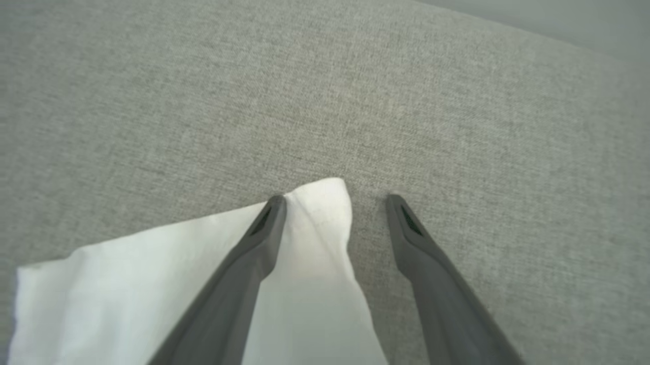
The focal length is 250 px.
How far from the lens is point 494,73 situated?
0.12 metres

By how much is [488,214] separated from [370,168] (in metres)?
0.06

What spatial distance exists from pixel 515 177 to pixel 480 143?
2.2 cm

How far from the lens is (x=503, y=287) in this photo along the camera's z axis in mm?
101

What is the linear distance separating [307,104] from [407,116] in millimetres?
47

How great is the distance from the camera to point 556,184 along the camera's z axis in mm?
111

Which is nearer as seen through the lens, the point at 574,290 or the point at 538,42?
the point at 574,290

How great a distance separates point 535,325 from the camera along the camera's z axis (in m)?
0.10

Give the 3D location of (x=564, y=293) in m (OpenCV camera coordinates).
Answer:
(0.100, 0.046, 0.100)

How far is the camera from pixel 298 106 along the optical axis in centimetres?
11.6

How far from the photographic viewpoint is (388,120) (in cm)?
11.6

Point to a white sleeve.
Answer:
(319,202)

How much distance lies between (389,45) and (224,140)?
3.64 inches

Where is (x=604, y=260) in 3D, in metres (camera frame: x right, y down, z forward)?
(0.122, 0.034, 0.103)

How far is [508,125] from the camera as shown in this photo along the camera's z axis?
11.7 centimetres

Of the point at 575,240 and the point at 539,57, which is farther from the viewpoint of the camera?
the point at 539,57

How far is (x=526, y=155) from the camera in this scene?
114 mm
